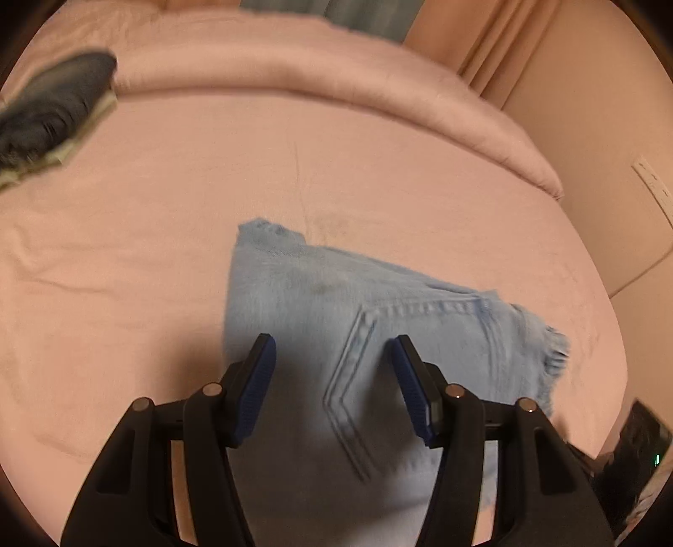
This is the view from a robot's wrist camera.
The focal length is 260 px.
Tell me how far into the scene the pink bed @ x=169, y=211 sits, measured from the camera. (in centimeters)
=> It's 16.3 centimeters away.
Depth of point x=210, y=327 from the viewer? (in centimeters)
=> Depth: 13.1 centimeters.
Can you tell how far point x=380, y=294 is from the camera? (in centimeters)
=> Estimated at 14.3 centimeters.
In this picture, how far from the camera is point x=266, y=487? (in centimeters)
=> About 8.1 centimeters from the camera.
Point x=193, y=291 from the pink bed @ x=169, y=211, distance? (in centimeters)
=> roughly 7.6 centimeters
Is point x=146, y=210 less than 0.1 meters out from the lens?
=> no
